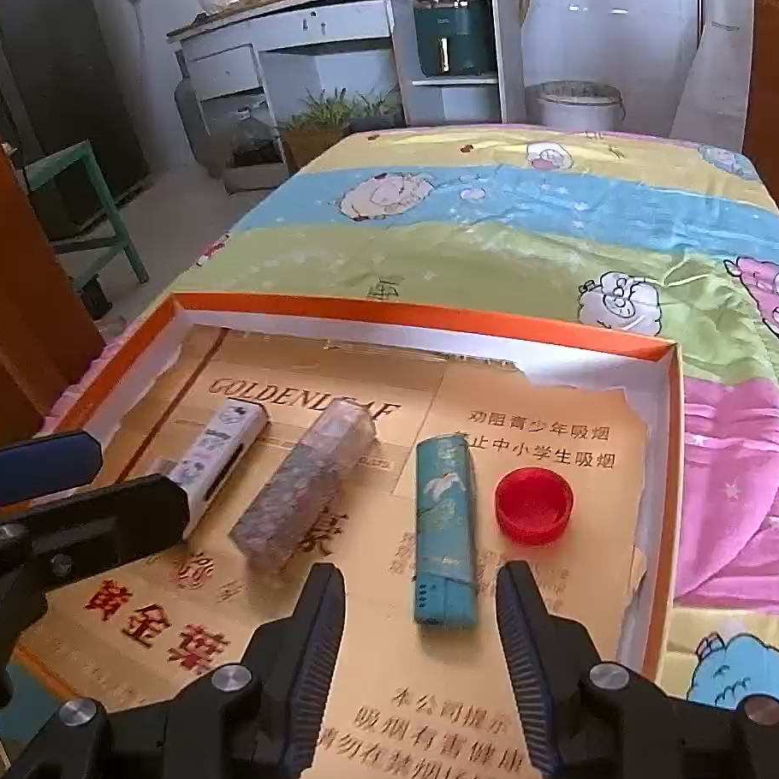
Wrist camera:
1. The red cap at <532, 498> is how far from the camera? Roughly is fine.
21 centimetres
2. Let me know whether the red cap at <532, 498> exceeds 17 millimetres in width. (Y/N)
Y
